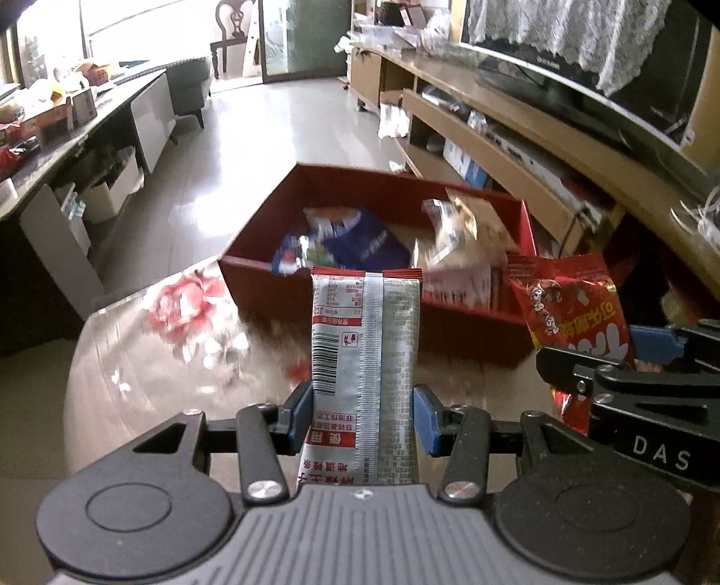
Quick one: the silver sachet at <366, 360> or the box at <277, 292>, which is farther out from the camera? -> box
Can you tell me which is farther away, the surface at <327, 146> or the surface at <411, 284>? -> surface at <327, 146>
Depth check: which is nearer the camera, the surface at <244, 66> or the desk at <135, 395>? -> desk at <135, 395>
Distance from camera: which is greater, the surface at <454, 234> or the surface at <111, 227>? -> surface at <111, 227>
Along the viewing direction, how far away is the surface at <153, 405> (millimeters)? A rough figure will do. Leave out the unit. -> 238
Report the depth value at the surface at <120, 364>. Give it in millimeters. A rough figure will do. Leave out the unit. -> 257
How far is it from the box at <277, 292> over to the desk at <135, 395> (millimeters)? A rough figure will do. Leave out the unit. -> 162
